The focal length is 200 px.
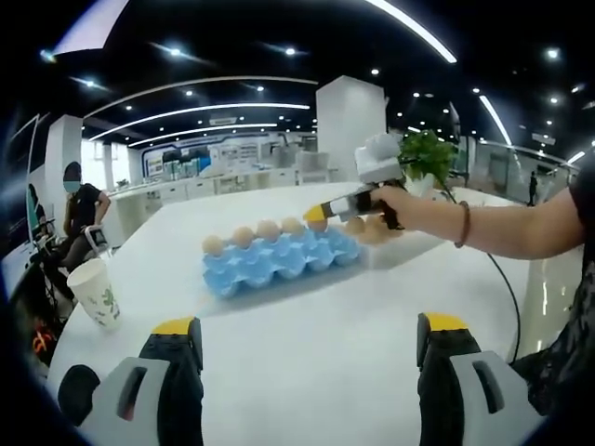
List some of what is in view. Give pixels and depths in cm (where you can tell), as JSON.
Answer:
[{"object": "potted plant", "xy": [428, 153], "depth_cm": 71.7}, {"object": "paper cup", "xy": [96, 293]}, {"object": "blue egg tray", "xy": [279, 262]}, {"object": "white tray", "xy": [395, 243], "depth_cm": 38.0}]

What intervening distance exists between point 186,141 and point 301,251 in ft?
20.70

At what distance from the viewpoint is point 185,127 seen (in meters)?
4.61

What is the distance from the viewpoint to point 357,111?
3.12m

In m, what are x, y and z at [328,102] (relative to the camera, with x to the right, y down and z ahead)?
(0.469, -2.509, 3.419)

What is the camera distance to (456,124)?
4.999 feet

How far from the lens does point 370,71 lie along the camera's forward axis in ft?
9.01

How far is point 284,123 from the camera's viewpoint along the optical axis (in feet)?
18.17

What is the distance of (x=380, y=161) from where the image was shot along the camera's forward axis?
0.27 m

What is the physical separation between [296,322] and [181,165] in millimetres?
6023

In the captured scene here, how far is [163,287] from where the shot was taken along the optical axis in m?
0.24

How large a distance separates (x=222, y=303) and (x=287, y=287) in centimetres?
9.2

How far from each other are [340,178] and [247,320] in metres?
3.62

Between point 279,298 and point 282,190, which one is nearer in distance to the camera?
point 279,298

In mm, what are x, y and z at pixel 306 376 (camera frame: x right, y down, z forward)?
(1, 130, 135)

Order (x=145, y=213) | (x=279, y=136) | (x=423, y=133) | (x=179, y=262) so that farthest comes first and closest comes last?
(x=279, y=136) > (x=145, y=213) > (x=423, y=133) > (x=179, y=262)

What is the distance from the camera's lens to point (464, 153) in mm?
1572

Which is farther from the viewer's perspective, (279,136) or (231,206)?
(279,136)
